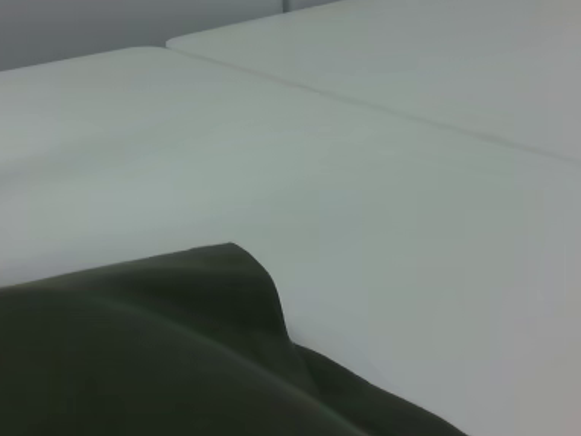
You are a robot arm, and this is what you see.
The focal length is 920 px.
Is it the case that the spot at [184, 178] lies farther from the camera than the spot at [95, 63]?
no
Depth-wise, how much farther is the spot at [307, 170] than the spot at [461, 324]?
About 17.1 cm further away.
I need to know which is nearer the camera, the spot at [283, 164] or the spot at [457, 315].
Pretty sure it's the spot at [457, 315].
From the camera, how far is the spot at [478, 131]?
The spot at [478, 131] sits about 59.7 cm away.
